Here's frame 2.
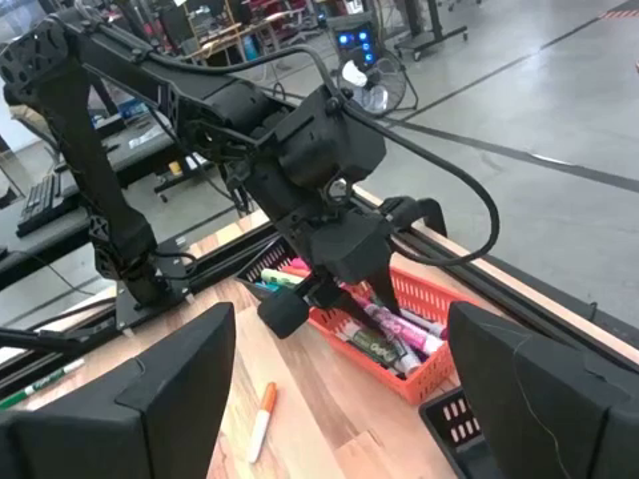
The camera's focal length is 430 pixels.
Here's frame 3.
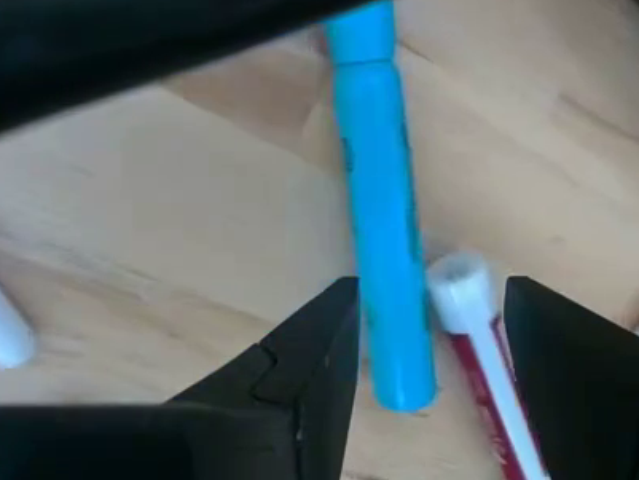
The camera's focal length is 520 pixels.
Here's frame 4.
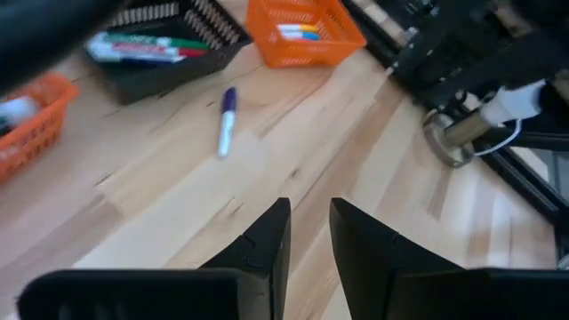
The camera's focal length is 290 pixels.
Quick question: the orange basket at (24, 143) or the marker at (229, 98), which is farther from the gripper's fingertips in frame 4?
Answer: marker
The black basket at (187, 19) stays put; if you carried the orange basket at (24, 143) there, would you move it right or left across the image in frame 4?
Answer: right
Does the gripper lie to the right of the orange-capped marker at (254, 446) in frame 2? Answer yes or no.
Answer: Yes
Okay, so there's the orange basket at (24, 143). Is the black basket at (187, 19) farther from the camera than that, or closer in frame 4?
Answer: farther
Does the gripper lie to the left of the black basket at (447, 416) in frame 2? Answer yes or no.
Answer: Yes
